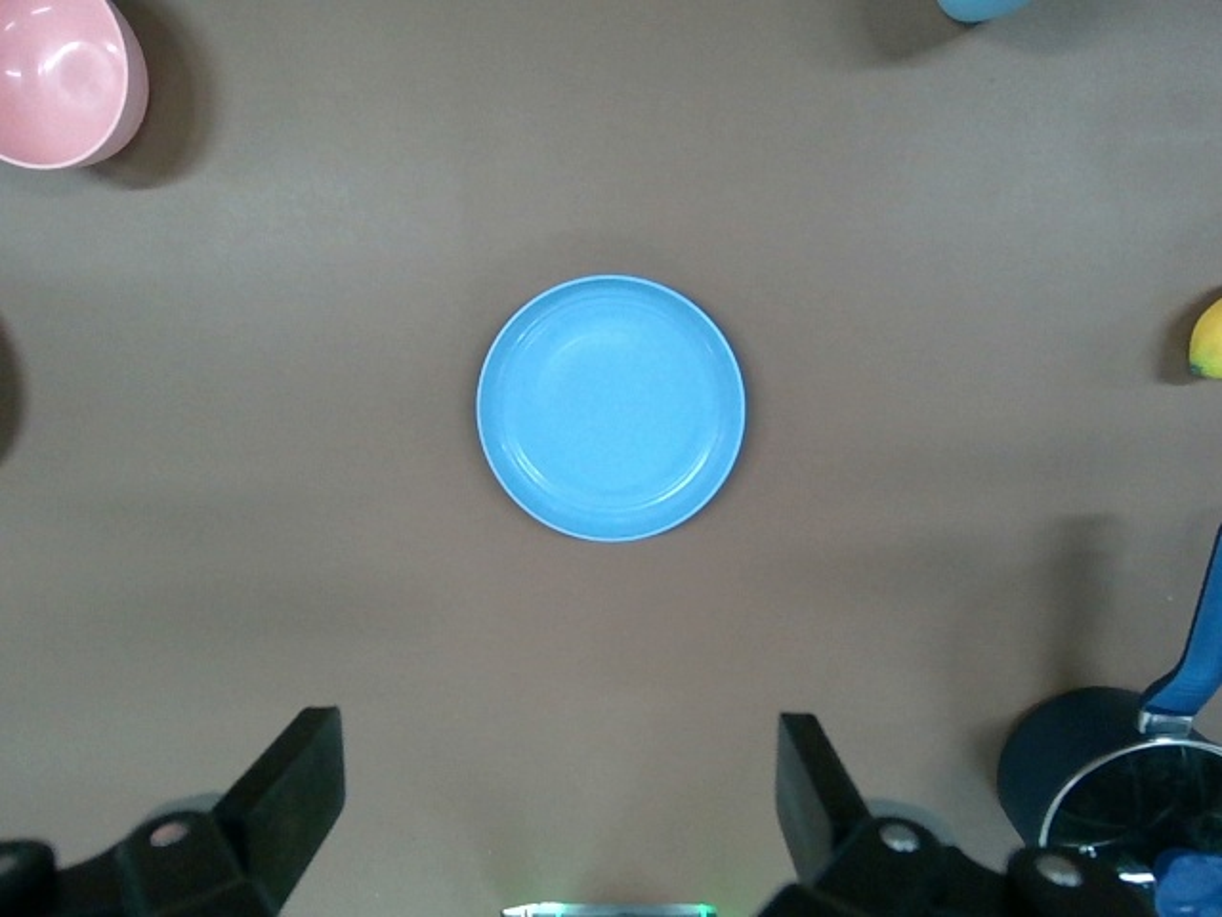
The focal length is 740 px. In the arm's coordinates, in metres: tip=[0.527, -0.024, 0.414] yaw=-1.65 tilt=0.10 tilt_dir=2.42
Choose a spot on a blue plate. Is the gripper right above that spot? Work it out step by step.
Blue plate: at (608, 402)
Where the gripper would land: (628, 434)
Gap right in the picture ≈ -0.015 m
Gap up in the picture ≈ 0.025 m
Picture right, in the arm's axes = (cos(yaw), sin(yaw)) = (cos(-1.65), sin(-1.65)) = (-0.079, -0.997)
Picture up, in the arm's axes = (-sin(yaw), cos(yaw)) = (0.997, -0.079)
Move = gap right × picture right + gap up × picture up = -0.015 × (-0.079, -0.997) + 0.025 × (0.997, -0.079) = (0.026, 0.013) m
Goal = tip + move = (0.527, -0.024) + (0.026, 0.013) = (0.553, -0.011) m
Length of the move = √(0.026² + 0.013²) = 0.029 m
Lined up (within 0.02 m)? 0.029 ≥ 0.02, so no
